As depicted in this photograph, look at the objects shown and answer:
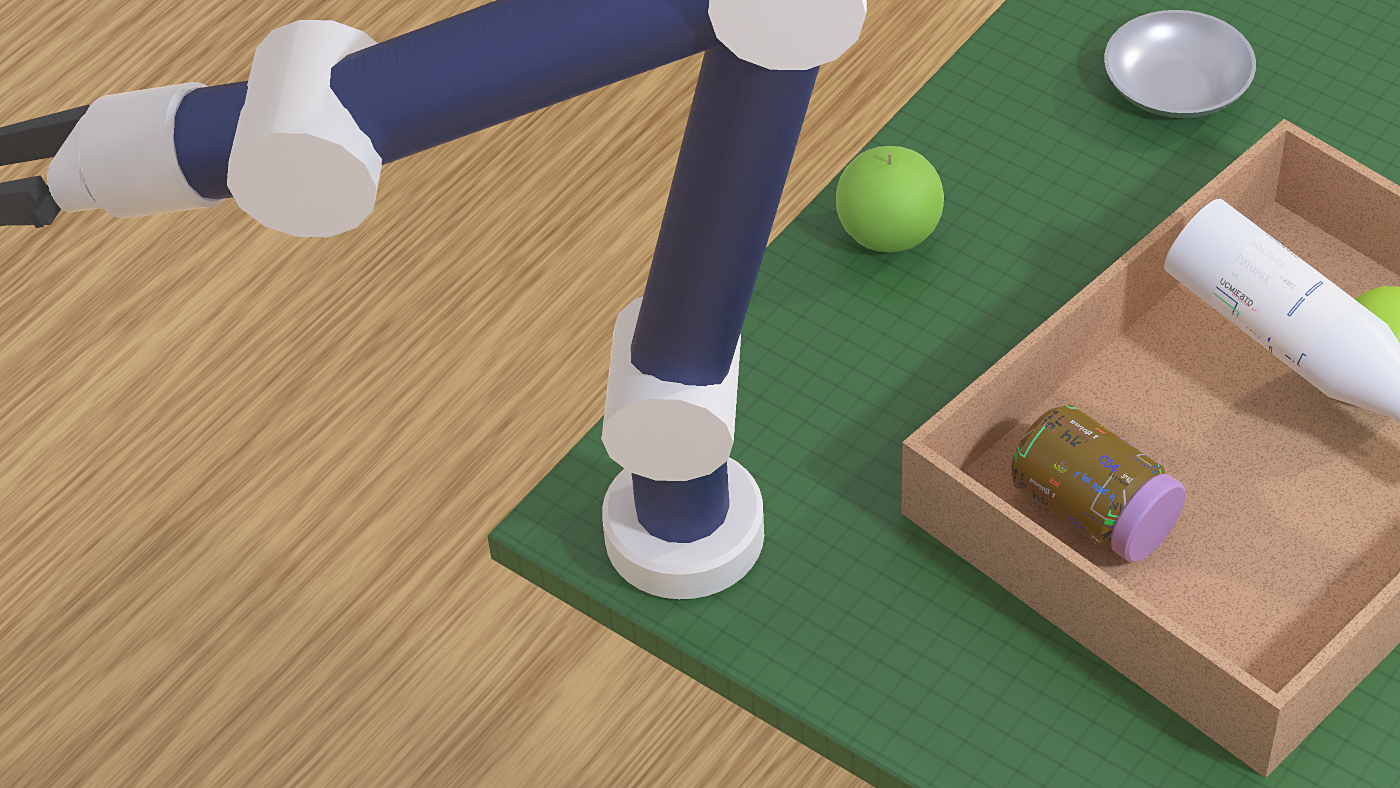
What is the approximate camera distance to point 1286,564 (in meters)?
1.78

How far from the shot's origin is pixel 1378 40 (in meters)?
2.09

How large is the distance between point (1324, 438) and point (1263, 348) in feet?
0.28

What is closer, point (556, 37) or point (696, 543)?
point (556, 37)

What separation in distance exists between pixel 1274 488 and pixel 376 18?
164.6 cm

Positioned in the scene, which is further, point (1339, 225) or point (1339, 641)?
point (1339, 225)

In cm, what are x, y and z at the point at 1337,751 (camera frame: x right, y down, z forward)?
(39.2, 22.0, 168.9)

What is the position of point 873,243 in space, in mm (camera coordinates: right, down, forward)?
(123, -107, 1944)

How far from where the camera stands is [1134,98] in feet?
6.66

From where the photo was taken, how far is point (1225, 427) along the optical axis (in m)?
1.85

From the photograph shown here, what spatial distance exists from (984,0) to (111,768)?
133.7 cm

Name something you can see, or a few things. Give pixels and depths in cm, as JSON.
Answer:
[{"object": "bowl", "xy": [1180, 63], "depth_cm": 208.1}]

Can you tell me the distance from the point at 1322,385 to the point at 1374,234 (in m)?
0.20

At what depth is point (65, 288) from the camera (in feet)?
9.64

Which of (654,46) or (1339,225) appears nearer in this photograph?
(654,46)

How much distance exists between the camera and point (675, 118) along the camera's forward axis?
306.2 cm

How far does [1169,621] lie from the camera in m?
1.67

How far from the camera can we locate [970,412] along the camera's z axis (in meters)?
1.80
